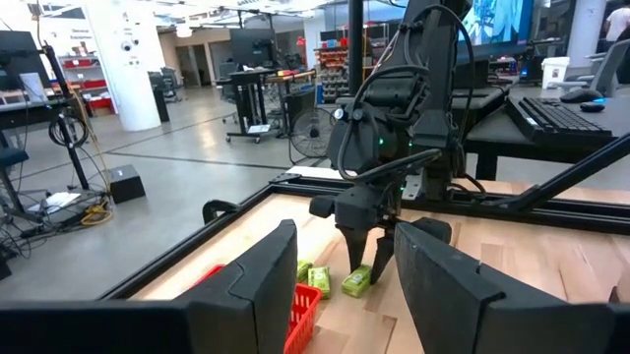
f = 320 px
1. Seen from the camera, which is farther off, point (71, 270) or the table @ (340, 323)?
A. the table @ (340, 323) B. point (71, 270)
B
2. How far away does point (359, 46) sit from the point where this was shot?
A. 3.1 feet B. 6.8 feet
A
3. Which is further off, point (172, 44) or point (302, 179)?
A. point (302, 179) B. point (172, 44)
B
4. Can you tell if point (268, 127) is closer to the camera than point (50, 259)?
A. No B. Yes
A
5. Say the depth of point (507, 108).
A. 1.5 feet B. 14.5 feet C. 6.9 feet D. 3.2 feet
D
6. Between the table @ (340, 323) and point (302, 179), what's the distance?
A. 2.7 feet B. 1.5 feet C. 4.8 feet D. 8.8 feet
B
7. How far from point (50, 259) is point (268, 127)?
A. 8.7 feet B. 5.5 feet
A
